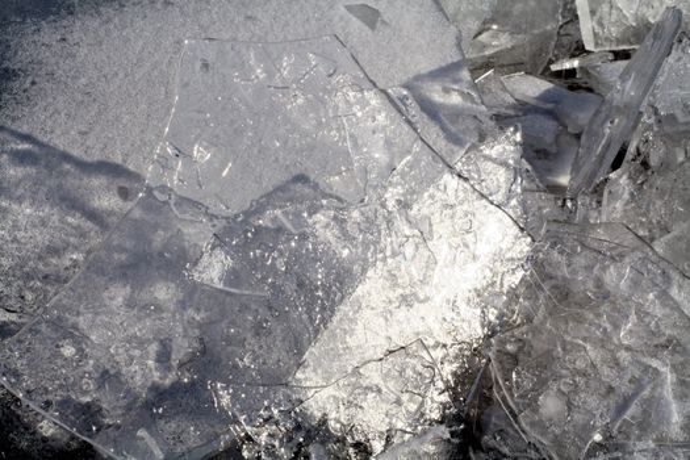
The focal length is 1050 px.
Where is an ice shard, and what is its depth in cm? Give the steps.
Pixel: (623, 105)
Edges: (572, 195), (677, 9)
Size in pixels = √((677 − 572)² + (195 − 9)²) = 214 px
Real size ≈ 28.0 cm
Distance = focal length × real size / size in pixels = 1050 × 28.0 / 214 = 137.4 cm
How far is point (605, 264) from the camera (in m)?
1.304
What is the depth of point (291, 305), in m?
1.265
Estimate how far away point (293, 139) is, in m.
1.308
